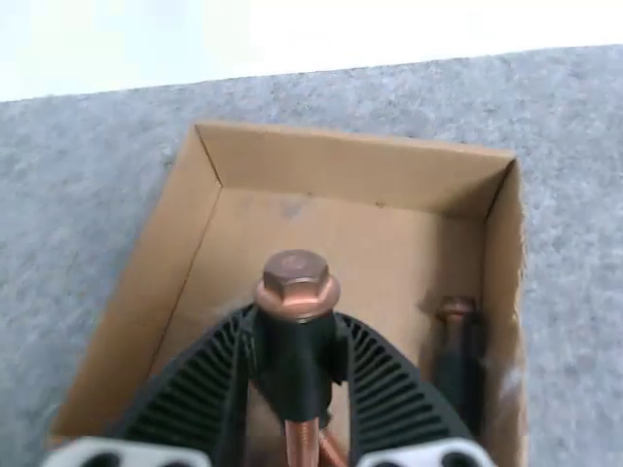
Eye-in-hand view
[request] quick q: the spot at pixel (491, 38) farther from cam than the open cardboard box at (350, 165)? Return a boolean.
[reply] True
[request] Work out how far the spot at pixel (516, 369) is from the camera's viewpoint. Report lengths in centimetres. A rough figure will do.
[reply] 15 centimetres
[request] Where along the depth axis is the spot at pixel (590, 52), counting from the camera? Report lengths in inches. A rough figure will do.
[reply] 12 inches
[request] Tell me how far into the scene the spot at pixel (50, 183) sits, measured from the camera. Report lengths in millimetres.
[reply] 290 millimetres
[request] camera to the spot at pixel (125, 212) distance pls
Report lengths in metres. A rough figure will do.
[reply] 0.27 metres
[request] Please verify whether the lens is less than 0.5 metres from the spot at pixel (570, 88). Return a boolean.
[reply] True
